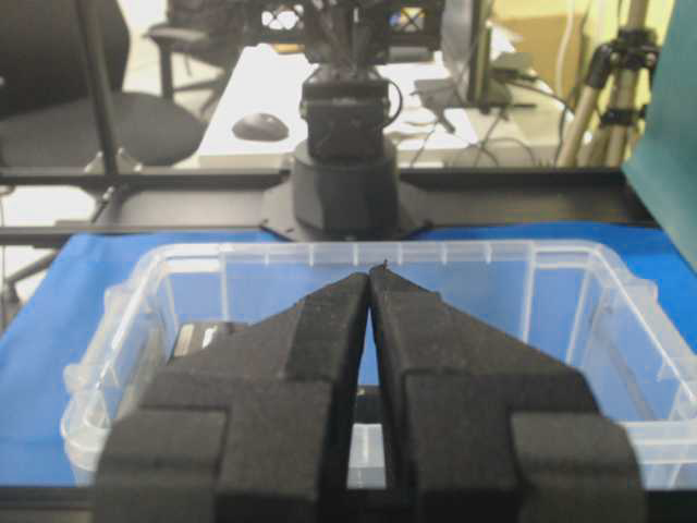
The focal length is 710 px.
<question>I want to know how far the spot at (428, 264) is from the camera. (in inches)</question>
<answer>19.0 in</answer>
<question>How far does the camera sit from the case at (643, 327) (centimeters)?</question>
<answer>39.3 cm</answer>
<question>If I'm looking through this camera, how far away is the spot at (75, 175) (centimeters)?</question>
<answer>94.0 cm</answer>
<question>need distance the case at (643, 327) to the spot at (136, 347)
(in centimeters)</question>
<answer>28.9 cm</answer>
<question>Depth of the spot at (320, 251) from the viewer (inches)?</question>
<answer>18.9 in</answer>
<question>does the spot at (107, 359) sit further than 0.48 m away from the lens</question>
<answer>Nope</answer>
